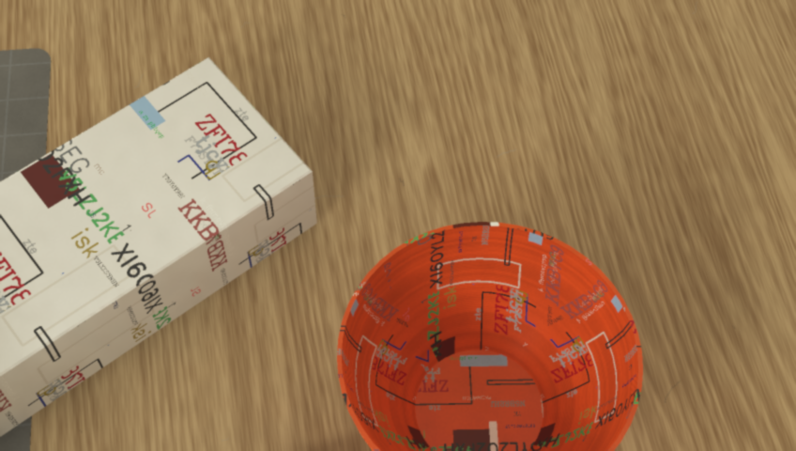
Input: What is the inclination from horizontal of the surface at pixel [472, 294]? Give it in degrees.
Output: 57 degrees
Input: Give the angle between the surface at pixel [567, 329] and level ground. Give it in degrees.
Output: 59 degrees
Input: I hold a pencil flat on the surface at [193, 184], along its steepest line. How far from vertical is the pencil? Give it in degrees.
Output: 90 degrees
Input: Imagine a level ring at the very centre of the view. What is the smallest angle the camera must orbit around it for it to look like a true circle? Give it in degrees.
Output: 30 degrees
